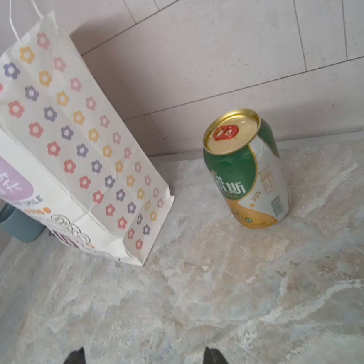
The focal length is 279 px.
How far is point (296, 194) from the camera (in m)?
0.317
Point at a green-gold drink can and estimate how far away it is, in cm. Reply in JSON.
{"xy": [248, 170], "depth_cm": 25.3}
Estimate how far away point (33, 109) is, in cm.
25.7
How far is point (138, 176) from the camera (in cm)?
36.8
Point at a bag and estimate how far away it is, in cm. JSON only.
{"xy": [61, 140], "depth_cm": 28.0}
